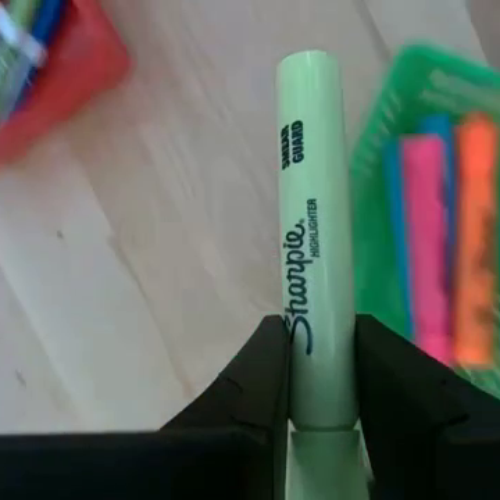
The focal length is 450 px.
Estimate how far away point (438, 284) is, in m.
0.21
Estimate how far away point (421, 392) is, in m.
0.07
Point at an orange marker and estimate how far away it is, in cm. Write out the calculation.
Location: (479, 138)
Endpoints: (474, 367), (479, 114)
Size in pixels = sqrt((479 - 474)^2 + (367 - 114)^2) = 253 px
Physical size: about 11.8 cm
Depth = focal length * physical size / size in pixels = 450 * 11.8 / 253 = 21.0 cm
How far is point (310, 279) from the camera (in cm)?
9.6
